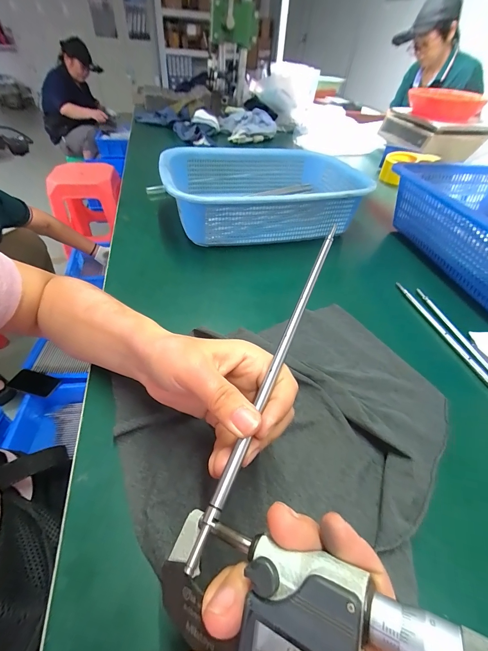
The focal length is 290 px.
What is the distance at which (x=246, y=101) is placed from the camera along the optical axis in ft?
3.774

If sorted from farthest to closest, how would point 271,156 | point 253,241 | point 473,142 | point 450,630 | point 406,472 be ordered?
1. point 473,142
2. point 271,156
3. point 253,241
4. point 406,472
5. point 450,630

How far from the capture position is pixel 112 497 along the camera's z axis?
21.1 centimetres

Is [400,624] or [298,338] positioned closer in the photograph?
[400,624]

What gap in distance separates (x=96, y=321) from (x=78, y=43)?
6.506 feet

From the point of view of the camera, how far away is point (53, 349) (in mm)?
1031

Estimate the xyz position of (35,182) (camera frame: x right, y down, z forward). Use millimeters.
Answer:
(-1377, -944, 1895)

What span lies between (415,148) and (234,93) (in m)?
0.773

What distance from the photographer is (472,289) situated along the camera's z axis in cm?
40.8

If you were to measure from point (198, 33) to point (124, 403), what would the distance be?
2524 mm

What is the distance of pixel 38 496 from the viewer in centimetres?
34.5

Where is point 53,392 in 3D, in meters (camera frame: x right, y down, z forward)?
(-0.627, 0.222, 0.944)

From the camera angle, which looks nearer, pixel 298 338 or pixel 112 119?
pixel 298 338

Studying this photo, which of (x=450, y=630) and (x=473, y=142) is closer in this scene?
(x=450, y=630)

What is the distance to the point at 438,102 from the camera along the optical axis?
77.5cm

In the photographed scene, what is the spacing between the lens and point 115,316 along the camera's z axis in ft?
0.793

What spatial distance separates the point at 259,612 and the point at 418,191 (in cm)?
55.8

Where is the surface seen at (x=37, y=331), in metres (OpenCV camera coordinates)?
(-0.211, 0.006, 0.292)

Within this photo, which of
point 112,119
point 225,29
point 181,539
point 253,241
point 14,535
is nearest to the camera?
point 181,539

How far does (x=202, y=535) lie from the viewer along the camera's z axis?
136 millimetres

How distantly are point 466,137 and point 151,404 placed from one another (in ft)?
3.293

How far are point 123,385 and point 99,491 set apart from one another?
91 mm

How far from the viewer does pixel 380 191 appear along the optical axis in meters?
0.736
